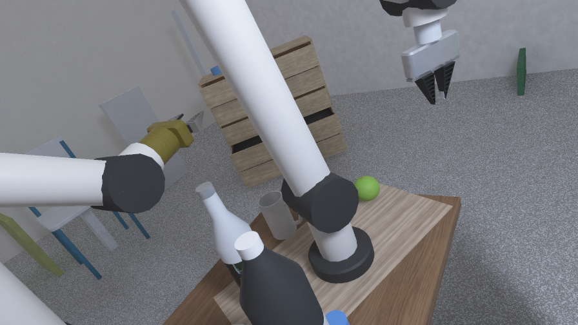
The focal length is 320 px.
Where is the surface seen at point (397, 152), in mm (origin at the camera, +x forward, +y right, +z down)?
(2148, 719, -67)

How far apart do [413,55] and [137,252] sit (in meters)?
2.215

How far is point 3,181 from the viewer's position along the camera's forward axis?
0.425 metres

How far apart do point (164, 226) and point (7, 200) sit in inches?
82.58

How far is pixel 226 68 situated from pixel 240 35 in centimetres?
5.2

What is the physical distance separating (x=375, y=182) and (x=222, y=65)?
0.514m

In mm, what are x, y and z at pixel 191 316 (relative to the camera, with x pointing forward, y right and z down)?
(727, -220, 347)

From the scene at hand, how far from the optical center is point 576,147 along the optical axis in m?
1.602

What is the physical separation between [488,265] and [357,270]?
88.2cm

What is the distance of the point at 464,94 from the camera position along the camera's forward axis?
99.23 inches

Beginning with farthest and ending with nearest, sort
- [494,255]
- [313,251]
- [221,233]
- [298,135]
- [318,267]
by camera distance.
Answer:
[494,255] > [313,251] > [318,267] > [221,233] > [298,135]

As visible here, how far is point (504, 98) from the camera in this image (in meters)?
2.245

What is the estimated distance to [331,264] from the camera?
66.5 centimetres

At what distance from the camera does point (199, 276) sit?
1.782m

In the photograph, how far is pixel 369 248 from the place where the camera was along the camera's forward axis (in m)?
0.667

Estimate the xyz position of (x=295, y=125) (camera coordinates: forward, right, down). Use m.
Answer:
(0.526, 0.010, -0.060)

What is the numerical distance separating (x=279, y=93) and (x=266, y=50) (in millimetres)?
65

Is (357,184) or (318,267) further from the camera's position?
(357,184)

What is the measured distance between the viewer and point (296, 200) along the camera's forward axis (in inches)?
23.90

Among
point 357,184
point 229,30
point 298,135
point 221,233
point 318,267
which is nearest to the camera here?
point 229,30

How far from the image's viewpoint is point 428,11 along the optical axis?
609 mm

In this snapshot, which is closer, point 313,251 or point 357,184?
point 313,251
